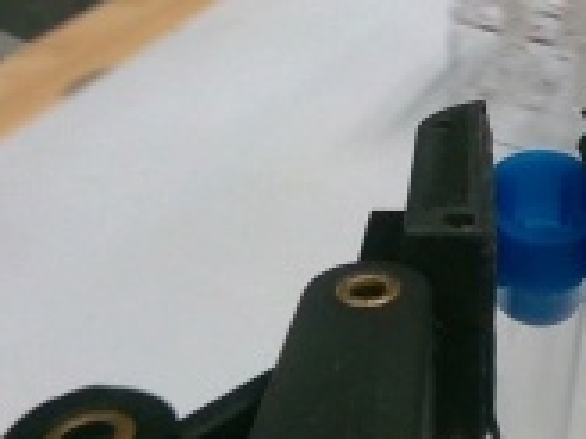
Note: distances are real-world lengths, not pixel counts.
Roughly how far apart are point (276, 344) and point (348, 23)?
0.247 meters

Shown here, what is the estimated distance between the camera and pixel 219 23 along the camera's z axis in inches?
19.72

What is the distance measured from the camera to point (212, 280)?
0.342m

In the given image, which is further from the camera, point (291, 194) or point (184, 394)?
point (291, 194)

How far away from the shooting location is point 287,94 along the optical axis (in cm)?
43.5

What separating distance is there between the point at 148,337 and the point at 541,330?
9.59 inches

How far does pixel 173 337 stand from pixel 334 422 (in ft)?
0.891

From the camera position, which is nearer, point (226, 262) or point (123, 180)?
point (226, 262)

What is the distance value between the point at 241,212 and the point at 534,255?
0.937ft

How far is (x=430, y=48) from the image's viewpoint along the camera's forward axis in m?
0.453

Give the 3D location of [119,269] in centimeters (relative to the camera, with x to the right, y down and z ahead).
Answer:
(-7.0, 2.0, 35.4)

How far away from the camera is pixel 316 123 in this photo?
0.414m

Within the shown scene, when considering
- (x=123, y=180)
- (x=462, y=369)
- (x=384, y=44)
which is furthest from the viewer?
(x=384, y=44)

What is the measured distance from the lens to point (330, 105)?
1.387ft

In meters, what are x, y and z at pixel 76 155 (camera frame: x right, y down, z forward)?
(-0.105, -0.033, 0.418)

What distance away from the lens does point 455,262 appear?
74mm

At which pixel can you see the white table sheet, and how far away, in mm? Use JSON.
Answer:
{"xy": [155, 183], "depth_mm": 393}

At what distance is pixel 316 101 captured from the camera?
16.78 inches
